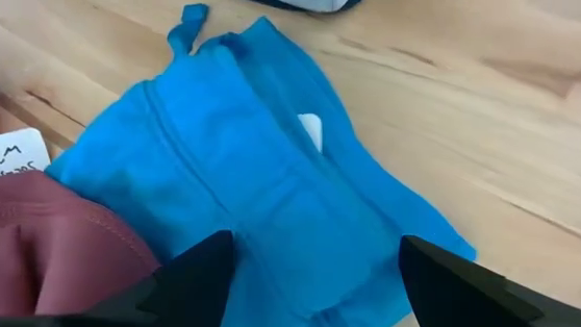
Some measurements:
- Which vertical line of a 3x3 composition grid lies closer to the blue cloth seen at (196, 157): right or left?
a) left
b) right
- a
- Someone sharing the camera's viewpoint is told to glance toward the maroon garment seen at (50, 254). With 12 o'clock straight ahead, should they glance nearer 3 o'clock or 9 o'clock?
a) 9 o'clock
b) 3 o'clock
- a
